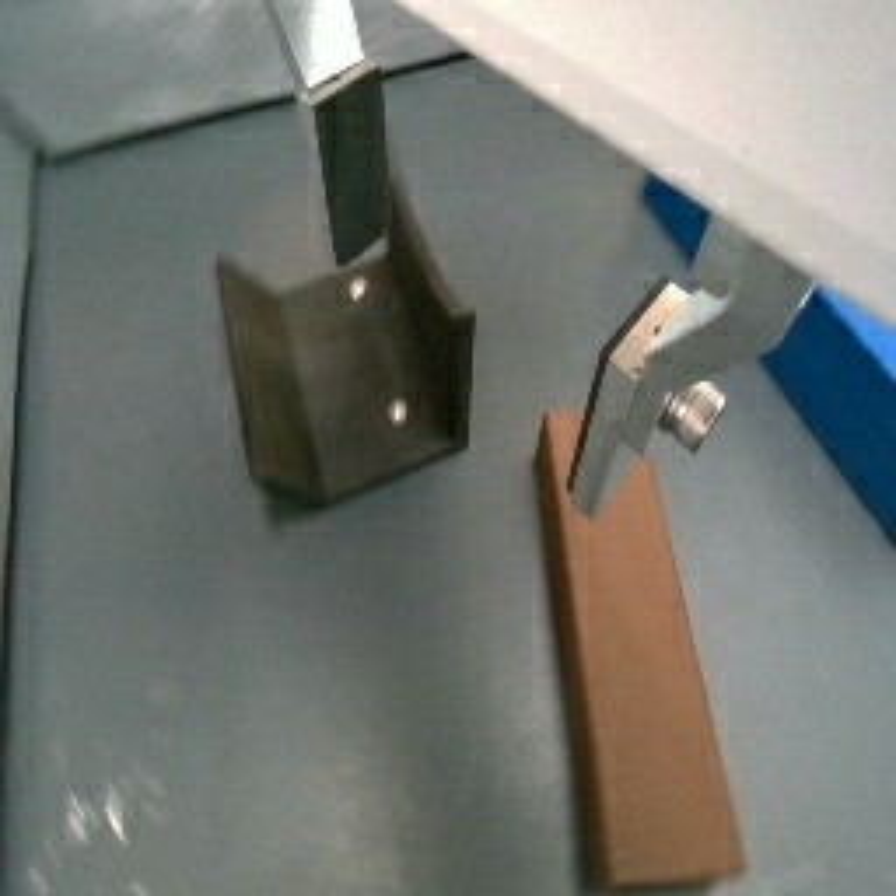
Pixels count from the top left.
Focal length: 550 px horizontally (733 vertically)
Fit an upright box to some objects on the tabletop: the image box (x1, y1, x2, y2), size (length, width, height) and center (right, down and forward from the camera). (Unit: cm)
dark metal bracket: [217, 182, 476, 504], [11.6, 10.3, 6.3], [-5.9, -4.5, 28.4] cm

